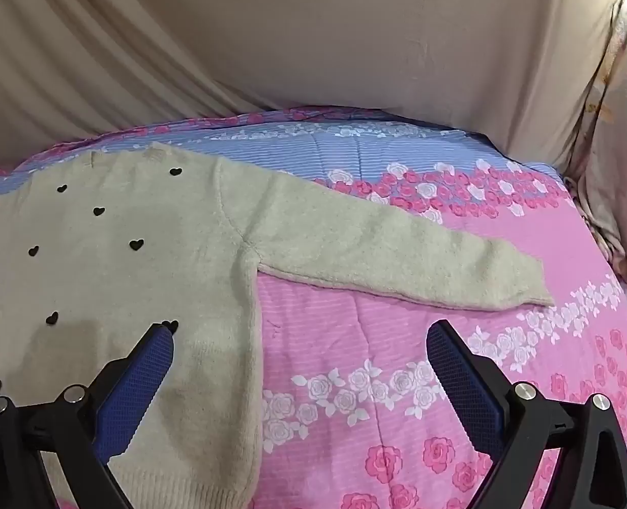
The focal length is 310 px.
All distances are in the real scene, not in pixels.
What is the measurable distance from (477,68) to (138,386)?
0.628m

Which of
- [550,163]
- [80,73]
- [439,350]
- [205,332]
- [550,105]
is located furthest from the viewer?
[550,163]

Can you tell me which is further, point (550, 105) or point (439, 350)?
point (550, 105)

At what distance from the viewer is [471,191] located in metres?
0.492

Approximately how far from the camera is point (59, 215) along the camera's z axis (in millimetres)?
366

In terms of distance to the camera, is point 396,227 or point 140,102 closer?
point 396,227

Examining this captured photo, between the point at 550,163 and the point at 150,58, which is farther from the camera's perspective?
the point at 550,163

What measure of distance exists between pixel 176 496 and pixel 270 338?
18.7 cm

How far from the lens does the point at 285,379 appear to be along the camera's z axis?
28.7cm

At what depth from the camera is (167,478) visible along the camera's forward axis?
19.8 cm

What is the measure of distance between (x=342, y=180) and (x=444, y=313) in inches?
9.87

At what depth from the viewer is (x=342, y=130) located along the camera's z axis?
560 mm

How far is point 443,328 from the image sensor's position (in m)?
0.102

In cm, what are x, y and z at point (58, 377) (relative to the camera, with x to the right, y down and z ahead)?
(-26.5, 13.5, 23.1)

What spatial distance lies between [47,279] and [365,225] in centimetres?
43.3

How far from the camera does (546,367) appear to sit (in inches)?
11.95

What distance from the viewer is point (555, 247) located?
43.4 centimetres

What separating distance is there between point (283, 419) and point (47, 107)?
70.3 centimetres

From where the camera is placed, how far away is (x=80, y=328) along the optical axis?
272 millimetres

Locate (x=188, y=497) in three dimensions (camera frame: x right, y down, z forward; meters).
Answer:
(-0.102, 0.207, 0.191)

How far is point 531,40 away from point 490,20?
102 millimetres

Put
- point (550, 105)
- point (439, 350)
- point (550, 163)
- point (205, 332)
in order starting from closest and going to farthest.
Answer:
point (439, 350)
point (205, 332)
point (550, 105)
point (550, 163)

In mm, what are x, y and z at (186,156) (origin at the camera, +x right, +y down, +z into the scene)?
(-201, -155, 454)
